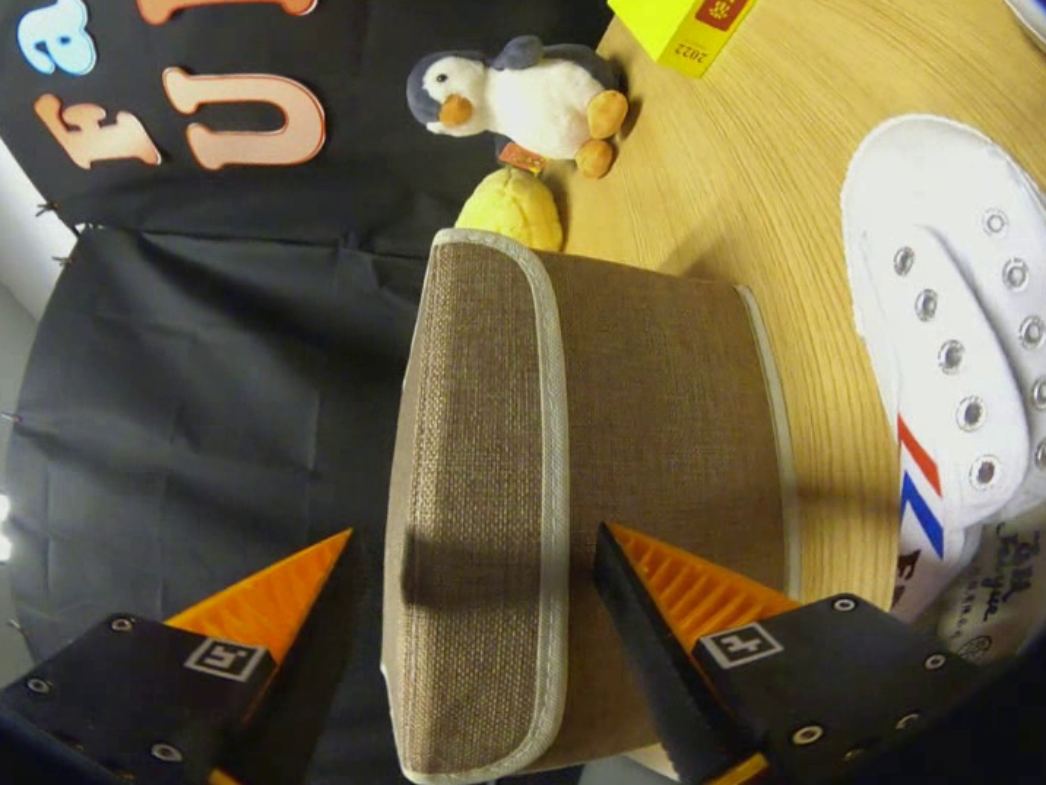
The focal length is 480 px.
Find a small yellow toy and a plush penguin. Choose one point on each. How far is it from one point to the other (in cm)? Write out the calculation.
Small yellow toy: at (513, 208), depth ≈ 49.4 cm
Plush penguin: at (531, 101), depth ≈ 38.7 cm
Difference in the image plane ≈ 8.9 cm
Depth difference = 49.4 - 38.7 = 10.7 cm
Straight-line distance = √(difference in the image plane² + depth difference²) = √(8.9² + 10.7²) = 13.9 cm
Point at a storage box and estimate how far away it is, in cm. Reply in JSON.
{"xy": [677, 423], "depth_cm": 18.3}
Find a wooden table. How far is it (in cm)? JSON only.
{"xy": [808, 130], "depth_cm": 18.3}
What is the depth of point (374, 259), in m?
1.081
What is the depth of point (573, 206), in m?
0.520
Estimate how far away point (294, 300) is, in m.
1.070
